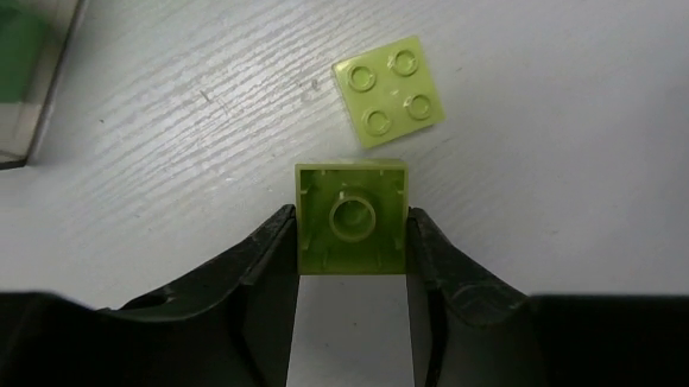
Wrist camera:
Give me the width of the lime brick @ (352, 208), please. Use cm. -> 3.1 cm
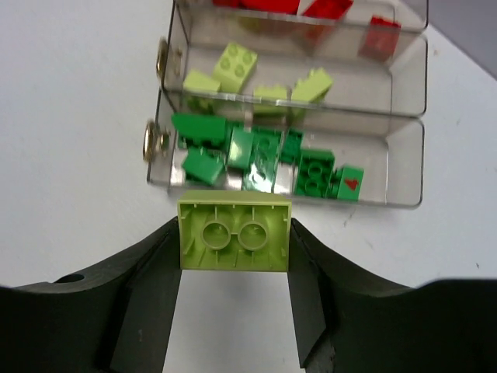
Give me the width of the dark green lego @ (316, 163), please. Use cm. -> 3.1 cm
